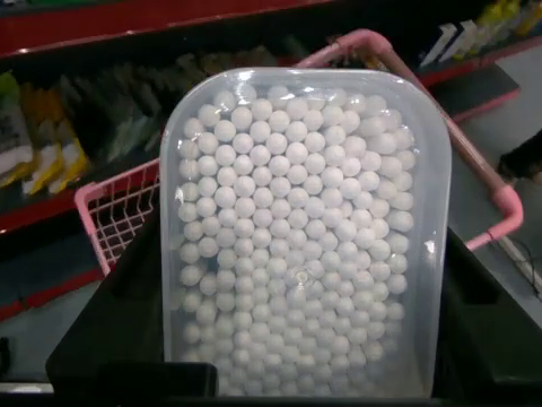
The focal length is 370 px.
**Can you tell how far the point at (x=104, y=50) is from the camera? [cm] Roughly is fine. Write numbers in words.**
eighty-one centimetres

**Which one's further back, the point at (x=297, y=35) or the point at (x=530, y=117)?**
the point at (x=530, y=117)

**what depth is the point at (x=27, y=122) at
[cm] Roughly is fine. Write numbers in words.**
seventy-four centimetres

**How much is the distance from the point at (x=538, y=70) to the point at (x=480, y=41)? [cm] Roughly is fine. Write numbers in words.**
one hundred forty-seven centimetres

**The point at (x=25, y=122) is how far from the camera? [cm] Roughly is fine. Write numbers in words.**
seventy-three centimetres

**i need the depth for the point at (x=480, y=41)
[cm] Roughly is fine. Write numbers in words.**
one hundred twenty-four centimetres

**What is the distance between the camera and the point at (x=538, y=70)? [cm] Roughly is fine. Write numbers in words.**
two hundred thirty-two centimetres

